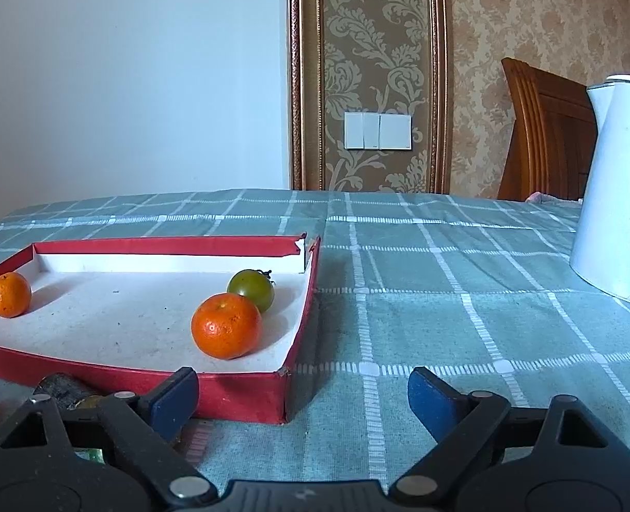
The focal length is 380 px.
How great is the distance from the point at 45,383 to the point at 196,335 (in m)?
0.098

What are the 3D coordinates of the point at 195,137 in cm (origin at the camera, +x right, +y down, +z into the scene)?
(-28.7, -29.1, 88.3)

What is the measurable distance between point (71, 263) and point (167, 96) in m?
0.627

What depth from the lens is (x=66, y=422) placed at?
7.2 centimetres

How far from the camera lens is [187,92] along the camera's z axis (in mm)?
841

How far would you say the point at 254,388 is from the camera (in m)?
0.173

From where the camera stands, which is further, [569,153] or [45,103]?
[569,153]

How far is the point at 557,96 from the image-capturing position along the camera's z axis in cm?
94.5

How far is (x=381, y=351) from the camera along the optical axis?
0.246 metres

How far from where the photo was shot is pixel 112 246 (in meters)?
0.352

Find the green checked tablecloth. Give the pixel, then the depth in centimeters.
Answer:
(463, 298), 31.0 centimeters

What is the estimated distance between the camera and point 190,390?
0.382ft

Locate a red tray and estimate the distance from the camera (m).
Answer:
(101, 376), 0.171 m

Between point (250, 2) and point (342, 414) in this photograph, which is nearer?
point (342, 414)

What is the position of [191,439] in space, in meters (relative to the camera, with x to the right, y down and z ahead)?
(-0.061, 0.091, 0.171)

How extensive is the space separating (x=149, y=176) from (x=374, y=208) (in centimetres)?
60.5

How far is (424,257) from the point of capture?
1.308ft

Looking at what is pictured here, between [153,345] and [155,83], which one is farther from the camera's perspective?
[155,83]

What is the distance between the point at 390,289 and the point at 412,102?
71.6 cm
